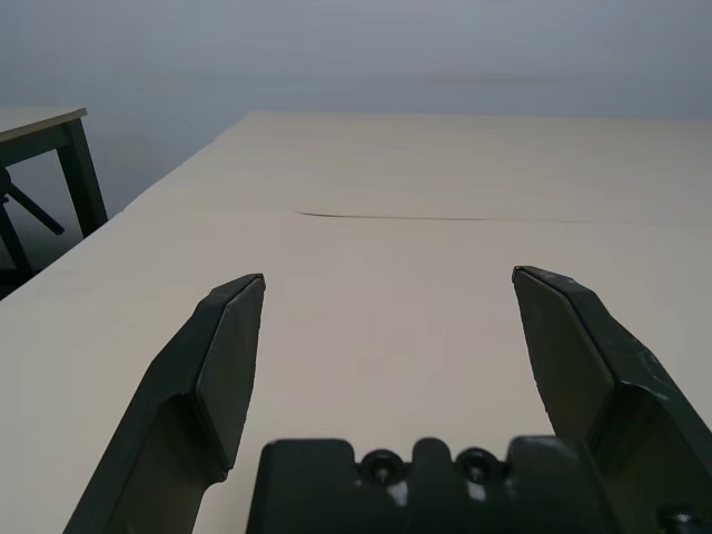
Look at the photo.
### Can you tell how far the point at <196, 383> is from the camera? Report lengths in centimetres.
Roughly 7.9 centimetres.

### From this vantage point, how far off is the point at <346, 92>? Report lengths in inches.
Roughly 32.6 inches.

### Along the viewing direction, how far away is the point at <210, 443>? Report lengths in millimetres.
Roughly 85 millimetres.

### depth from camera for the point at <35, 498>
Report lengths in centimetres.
Roughly 16.6 centimetres.

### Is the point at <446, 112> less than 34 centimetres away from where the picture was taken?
No.

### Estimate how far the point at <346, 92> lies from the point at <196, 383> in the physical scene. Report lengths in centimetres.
Roughly 82.7 centimetres.

